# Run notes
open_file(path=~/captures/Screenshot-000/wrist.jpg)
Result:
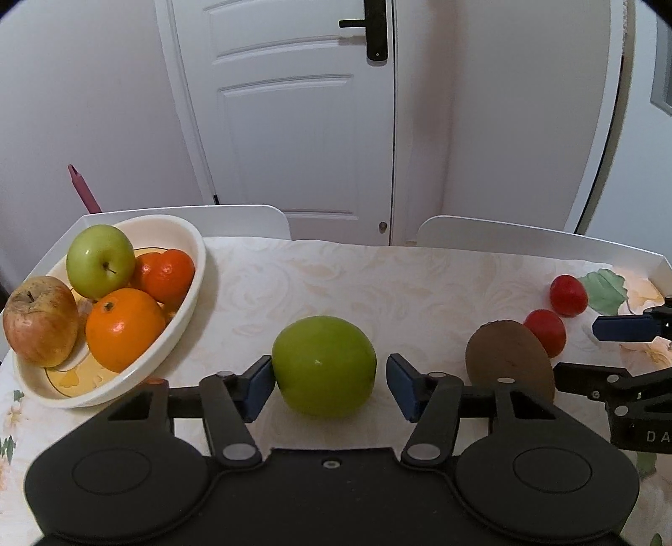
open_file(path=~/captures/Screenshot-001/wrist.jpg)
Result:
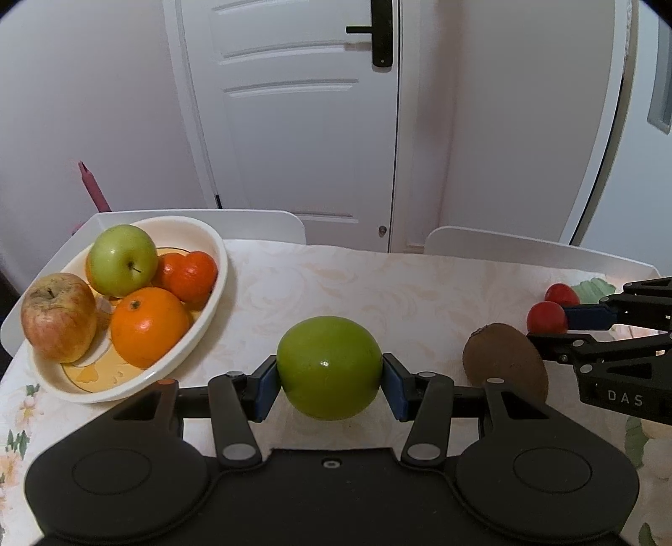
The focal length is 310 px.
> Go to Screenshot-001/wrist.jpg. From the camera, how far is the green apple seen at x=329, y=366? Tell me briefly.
Somewhere near 12.5 cm.
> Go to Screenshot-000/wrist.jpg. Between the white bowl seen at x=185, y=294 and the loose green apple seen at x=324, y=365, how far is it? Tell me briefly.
roughly 12.2 cm
